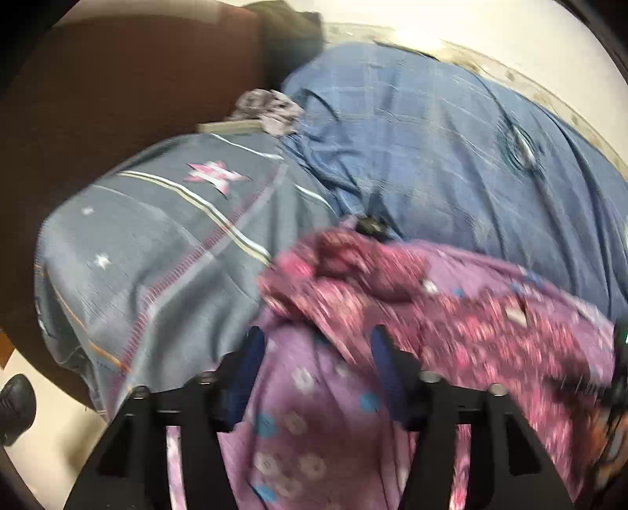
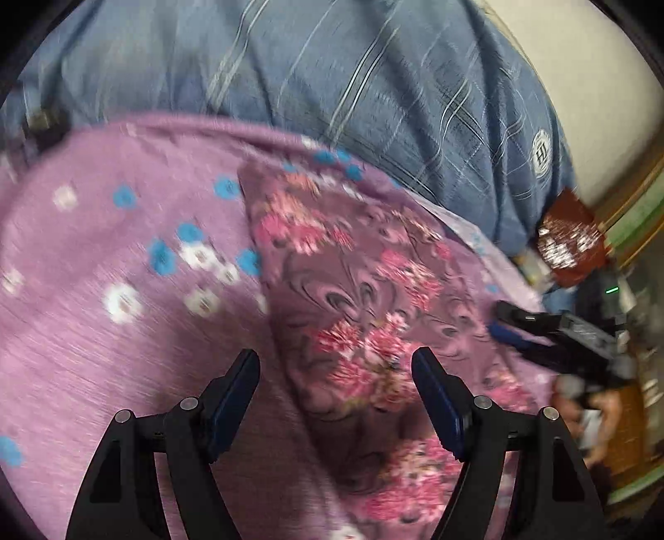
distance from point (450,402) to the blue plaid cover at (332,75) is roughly twenty-three centimetres
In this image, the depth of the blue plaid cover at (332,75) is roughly sixteen centimetres.
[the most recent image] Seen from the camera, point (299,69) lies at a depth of fifteen centimetres.
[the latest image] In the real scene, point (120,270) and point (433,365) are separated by sixteen centimetres, point to point.
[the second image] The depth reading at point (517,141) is twenty-four centimetres.
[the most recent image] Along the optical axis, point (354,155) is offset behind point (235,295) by seven centimetres.
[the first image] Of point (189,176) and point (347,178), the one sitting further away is point (347,178).
